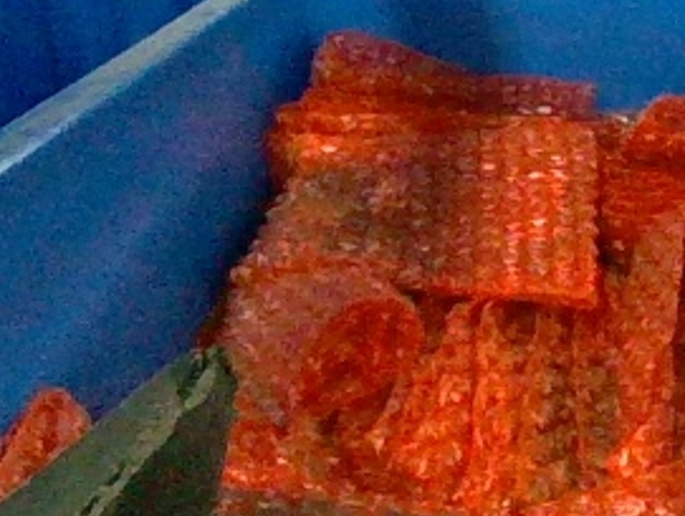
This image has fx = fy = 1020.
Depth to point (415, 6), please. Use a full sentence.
In camera coordinates, point (415, 6) has a depth of 0.511 m.

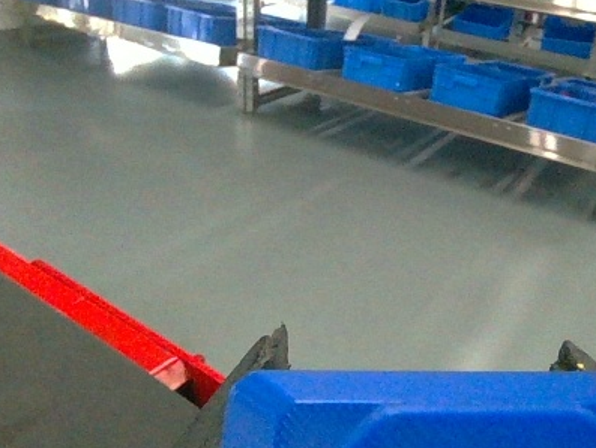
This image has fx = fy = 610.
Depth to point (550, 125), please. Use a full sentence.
In camera coordinates, point (550, 125) has a depth of 2.348 m.

